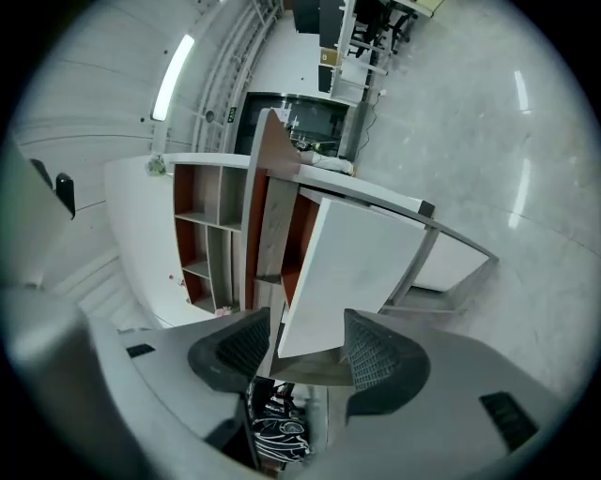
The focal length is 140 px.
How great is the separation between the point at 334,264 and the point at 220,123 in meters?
3.275

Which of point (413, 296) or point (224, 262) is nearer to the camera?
point (413, 296)

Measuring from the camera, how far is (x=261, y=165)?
176 millimetres

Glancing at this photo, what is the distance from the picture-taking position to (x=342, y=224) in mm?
96

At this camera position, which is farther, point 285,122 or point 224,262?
point 285,122

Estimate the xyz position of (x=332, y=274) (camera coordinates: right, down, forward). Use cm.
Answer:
(2.6, 2.5, 11.4)

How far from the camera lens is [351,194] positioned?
211 mm

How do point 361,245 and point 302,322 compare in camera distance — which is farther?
point 302,322

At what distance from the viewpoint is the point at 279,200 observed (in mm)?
213

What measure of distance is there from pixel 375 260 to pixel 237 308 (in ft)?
2.835

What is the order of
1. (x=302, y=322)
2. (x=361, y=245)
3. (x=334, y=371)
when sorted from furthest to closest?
(x=334, y=371) → (x=302, y=322) → (x=361, y=245)

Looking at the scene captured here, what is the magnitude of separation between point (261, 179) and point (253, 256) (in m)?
0.121

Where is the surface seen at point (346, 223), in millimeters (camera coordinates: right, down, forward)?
(32, -15, 97)

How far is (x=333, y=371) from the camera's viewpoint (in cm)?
60.1

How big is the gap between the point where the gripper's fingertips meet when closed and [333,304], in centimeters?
4.7

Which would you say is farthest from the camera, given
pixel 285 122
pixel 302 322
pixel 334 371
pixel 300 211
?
pixel 285 122

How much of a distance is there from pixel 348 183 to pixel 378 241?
1.768ft

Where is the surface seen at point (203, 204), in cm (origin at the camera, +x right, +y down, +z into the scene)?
(-51.0, -20.6, 64.2)

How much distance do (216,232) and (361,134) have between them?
274.4cm

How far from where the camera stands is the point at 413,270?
0.962ft

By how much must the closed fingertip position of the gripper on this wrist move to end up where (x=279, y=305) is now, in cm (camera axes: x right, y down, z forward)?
(-4.2, 8.4, 19.4)

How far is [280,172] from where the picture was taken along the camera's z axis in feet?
0.648

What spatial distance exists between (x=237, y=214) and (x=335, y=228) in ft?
2.046

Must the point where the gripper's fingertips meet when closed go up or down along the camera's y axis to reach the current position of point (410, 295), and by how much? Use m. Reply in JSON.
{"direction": "down", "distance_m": 0.091}

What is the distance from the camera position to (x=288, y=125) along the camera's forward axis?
2395 millimetres

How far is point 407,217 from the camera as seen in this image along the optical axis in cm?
21.7

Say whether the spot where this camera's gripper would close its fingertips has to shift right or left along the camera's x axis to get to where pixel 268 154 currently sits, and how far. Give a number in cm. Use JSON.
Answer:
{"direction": "left", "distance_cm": 4.2}
